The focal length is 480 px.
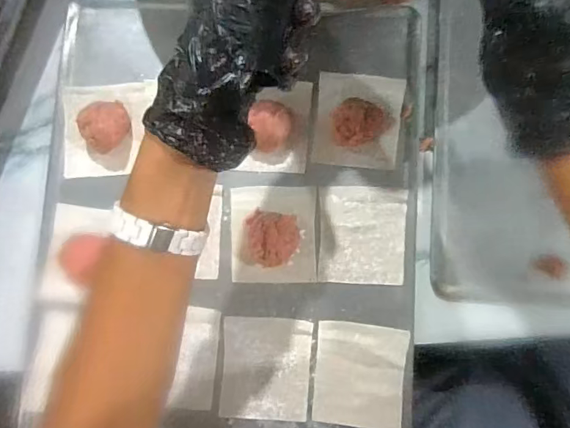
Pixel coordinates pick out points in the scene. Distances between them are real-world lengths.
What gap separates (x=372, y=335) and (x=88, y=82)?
353 mm

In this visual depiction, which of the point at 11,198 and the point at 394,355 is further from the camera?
the point at 11,198

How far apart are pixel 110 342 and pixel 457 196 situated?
311mm

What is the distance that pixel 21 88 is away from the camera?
45.1 centimetres

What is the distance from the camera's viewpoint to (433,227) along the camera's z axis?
0.42 metres

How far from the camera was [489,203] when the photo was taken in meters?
0.43

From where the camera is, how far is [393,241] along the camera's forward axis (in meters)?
0.42

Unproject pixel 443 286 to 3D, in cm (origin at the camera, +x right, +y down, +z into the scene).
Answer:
(13.7, 6.3, 41.4)

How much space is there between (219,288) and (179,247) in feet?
0.53

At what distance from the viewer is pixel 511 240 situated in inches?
16.70

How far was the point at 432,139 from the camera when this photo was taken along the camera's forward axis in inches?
16.81

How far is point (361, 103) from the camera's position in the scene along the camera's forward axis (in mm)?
398

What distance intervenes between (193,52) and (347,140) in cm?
19.2

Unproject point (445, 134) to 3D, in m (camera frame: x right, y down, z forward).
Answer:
(0.144, -0.071, 0.428)

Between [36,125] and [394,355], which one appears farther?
[36,125]

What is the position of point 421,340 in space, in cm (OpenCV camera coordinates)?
(11.8, 11.0, 41.5)

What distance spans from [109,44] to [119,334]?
0.31 m

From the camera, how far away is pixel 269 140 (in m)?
0.41

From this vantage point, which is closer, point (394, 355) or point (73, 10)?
point (394, 355)

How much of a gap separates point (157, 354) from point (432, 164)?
281 millimetres

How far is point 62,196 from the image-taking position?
43.9cm
